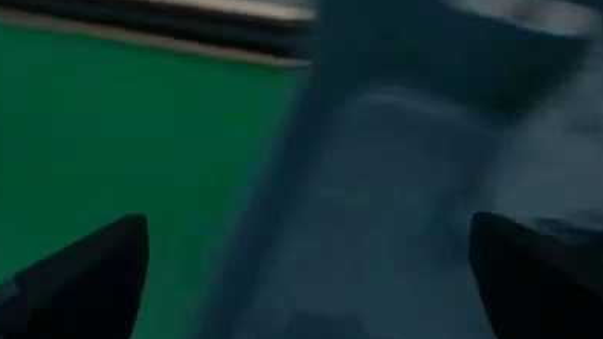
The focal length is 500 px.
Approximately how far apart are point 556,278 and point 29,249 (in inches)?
11.70

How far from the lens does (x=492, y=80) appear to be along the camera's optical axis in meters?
0.28

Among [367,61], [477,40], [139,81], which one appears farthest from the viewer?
[139,81]

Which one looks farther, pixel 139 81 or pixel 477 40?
pixel 139 81

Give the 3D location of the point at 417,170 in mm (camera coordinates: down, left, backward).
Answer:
(0, -68, -303)

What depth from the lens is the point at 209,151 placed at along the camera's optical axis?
31.2 centimetres

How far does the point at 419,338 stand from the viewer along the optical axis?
0.902ft

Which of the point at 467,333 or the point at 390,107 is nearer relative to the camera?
the point at 467,333

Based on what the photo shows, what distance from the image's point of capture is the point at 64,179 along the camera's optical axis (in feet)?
1.00

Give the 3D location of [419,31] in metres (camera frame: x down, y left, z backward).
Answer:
(-0.073, -0.062, -0.267)

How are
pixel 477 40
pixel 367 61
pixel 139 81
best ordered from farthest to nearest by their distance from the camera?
pixel 139 81
pixel 367 61
pixel 477 40

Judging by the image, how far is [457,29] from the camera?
258mm

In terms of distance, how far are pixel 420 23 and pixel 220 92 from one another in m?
0.13

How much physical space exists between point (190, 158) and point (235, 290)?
95 millimetres

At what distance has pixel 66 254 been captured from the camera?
3.11 inches

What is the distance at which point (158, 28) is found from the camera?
0.34 m

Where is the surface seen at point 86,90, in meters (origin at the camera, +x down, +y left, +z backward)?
(-0.054, 0.149, -0.326)

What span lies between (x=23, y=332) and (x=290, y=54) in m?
0.29

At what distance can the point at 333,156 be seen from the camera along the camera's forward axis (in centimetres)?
30.6

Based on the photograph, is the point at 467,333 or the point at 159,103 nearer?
the point at 467,333

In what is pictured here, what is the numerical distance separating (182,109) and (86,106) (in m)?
0.07

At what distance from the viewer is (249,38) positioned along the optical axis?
0.33m
